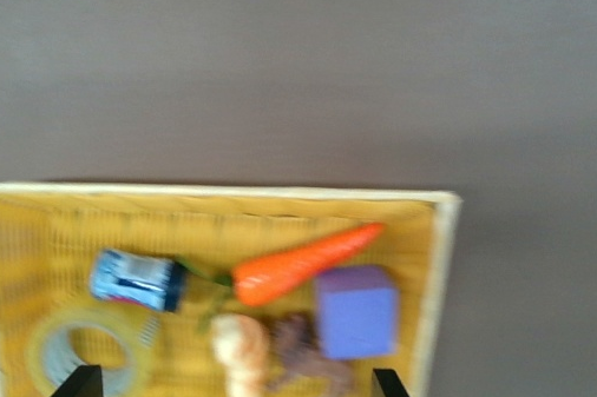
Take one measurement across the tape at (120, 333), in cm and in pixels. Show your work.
Real size ≈ 11.1 cm
Edge pixels: (30, 338), (153, 363)
Size in the image = √((153 − 30)² + (363 − 338)²) = 126 px
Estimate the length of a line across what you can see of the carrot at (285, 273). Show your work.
Real size ≈ 11.9 cm
Edge pixels: (234, 289), (360, 250)
Size in the image = √((360 − 234)² + (289 − 250)²) = 132 px
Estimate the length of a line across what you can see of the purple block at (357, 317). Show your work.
Real size ≈ 8.0 cm
Edge pixels: (356, 267), (359, 357)
Size in the image = √((359 − 356)² + (357 − 267)²) = 90 px
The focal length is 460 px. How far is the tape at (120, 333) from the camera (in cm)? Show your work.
Depth = focal length × real size / size in the image = 460 × 11.1 / 126 = 40.5 cm
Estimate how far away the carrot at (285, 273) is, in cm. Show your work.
Depth = focal length × real size / size in the image = 460 × 11.9 / 132 = 41.5 cm
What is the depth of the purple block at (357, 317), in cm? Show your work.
Depth = focal length × real size / size in the image = 460 × 8.0 / 90 = 40.9 cm
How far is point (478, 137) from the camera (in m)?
0.414
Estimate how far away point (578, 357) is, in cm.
47.0
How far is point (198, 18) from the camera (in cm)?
38.8
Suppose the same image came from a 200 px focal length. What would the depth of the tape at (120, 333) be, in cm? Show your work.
Depth = focal length × real size / size in the image = 200 × 11.1 / 126 = 17.6 cm
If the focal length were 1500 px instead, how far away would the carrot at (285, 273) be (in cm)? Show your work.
Depth = focal length × real size / size in the image = 1500 × 11.9 / 132 = 135.2 cm
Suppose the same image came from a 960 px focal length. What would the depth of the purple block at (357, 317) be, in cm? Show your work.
Depth = focal length × real size / size in the image = 960 × 8.0 / 90 = 85.3 cm
